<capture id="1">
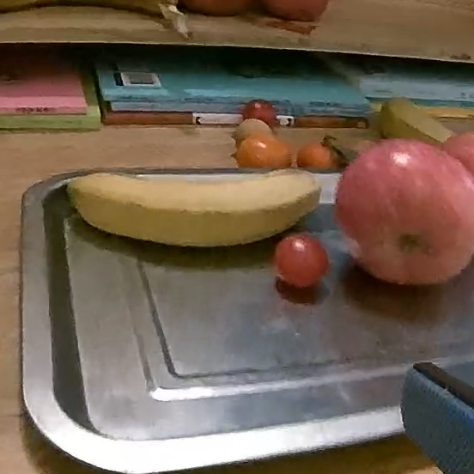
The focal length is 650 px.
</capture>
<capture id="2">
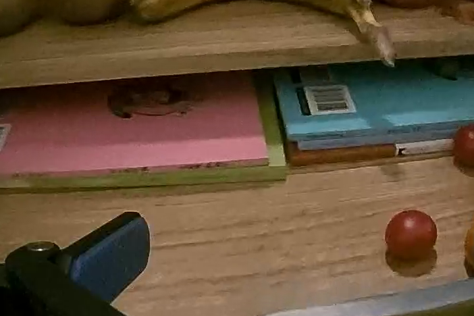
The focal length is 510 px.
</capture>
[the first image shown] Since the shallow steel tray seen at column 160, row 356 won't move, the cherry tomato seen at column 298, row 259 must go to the left in the image to meet it.
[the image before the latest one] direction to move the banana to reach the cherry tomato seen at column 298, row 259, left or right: right
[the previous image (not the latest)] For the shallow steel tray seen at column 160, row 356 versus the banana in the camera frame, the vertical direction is down.
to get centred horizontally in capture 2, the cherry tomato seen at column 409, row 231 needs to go left.
